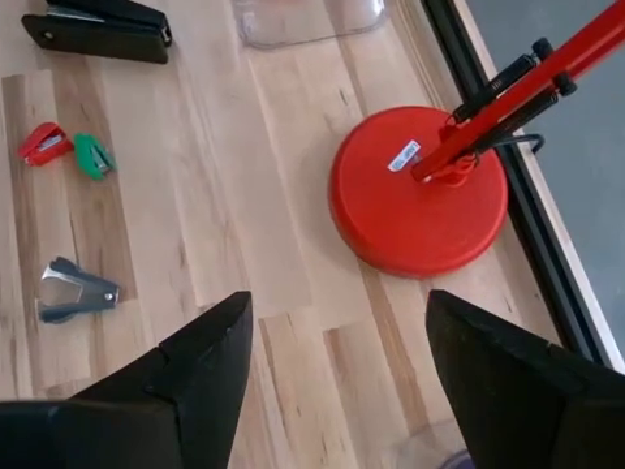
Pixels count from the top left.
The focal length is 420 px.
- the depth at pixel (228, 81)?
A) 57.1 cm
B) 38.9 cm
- B
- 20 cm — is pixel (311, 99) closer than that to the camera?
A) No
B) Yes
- A
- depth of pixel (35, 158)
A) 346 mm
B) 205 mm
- A
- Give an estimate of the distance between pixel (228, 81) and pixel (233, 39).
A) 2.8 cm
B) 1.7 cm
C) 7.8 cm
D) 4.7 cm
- D
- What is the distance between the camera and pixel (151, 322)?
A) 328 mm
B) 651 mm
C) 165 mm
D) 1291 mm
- A
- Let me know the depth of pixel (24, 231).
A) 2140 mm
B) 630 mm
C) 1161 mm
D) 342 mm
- D
